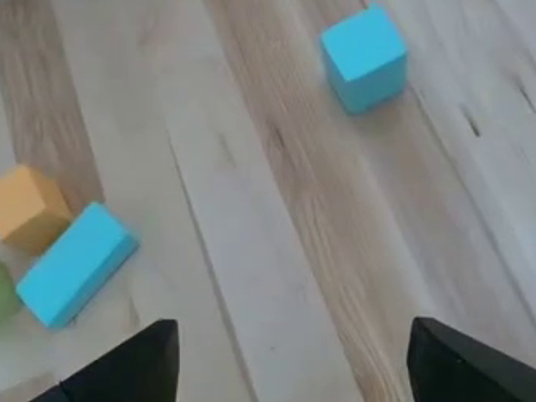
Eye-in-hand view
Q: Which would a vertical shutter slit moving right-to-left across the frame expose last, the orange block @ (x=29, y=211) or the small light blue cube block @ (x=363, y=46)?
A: the orange block
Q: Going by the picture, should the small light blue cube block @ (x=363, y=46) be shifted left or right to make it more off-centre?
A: right
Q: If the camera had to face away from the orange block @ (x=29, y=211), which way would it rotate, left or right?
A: right
